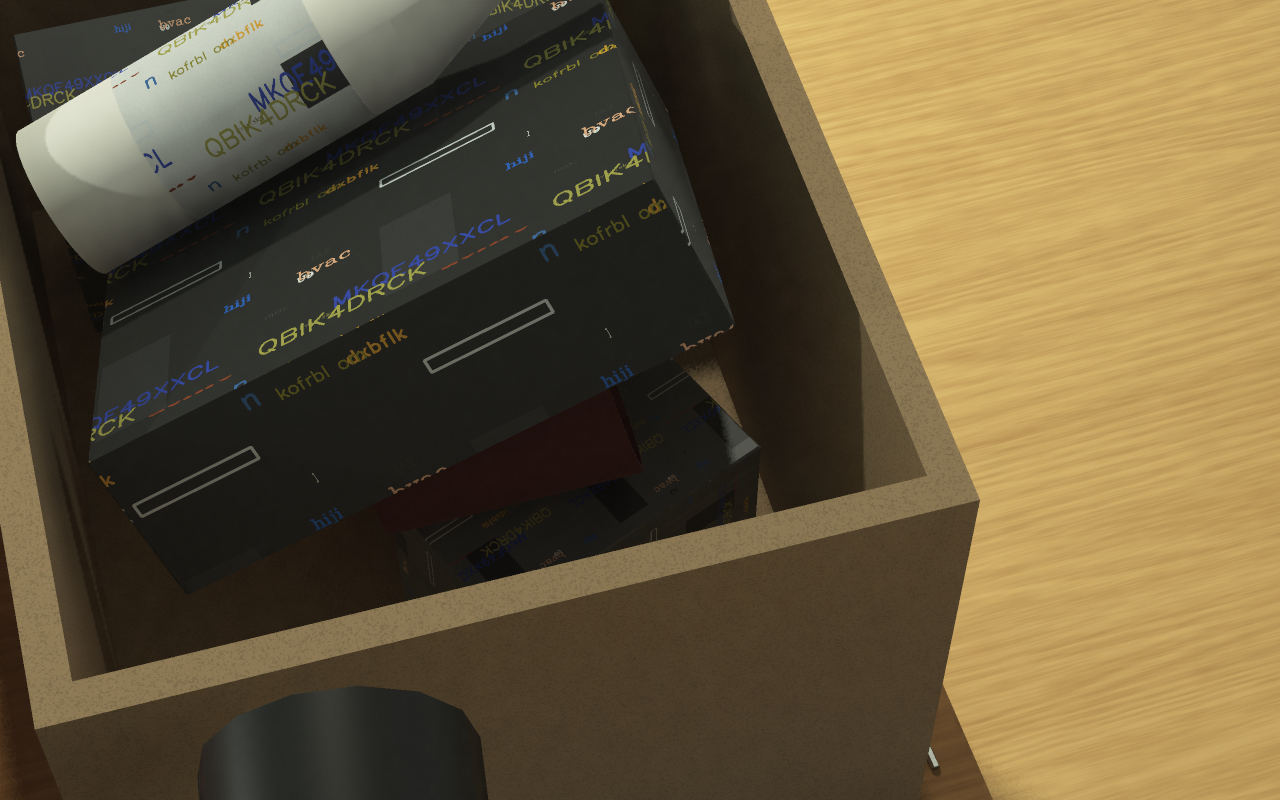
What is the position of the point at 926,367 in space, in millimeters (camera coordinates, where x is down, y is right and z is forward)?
(-27, 235, 2119)

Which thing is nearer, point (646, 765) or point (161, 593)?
point (646, 765)

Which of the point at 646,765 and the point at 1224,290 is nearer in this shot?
the point at 646,765

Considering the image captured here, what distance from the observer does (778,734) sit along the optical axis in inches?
35.93

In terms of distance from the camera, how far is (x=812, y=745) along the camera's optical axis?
92.8 centimetres

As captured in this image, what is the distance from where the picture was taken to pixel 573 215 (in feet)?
2.713

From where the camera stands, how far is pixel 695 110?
1044 mm

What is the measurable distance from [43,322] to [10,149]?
0.095m

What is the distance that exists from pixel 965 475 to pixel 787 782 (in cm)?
17.7

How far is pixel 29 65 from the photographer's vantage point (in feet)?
3.201

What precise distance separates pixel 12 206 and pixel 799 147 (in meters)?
0.333

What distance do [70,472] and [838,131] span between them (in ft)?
4.410

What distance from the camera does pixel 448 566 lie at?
3.186ft

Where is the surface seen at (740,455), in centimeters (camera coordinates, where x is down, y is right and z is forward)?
(2.2, 3.9, 99.9)

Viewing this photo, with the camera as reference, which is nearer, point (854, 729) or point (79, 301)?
point (854, 729)

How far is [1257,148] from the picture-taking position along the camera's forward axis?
7.400 feet

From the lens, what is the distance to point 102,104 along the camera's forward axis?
2.992ft

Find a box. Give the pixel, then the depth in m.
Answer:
(403,297), 0.837 m
